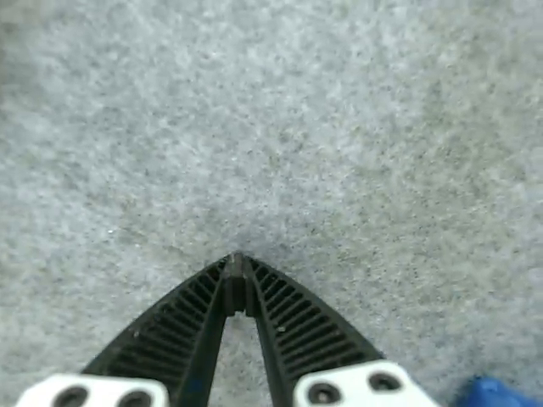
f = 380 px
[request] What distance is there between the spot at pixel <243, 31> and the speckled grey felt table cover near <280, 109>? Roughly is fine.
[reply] 2 cm
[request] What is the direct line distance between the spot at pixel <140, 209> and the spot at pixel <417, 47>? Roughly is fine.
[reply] 9 cm
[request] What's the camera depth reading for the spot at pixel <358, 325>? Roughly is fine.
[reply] 13 cm
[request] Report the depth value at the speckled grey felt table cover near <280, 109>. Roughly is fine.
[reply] 11 cm
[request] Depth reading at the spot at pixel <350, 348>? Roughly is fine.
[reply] 9 cm
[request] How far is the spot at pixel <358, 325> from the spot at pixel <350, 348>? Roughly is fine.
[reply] 5 cm
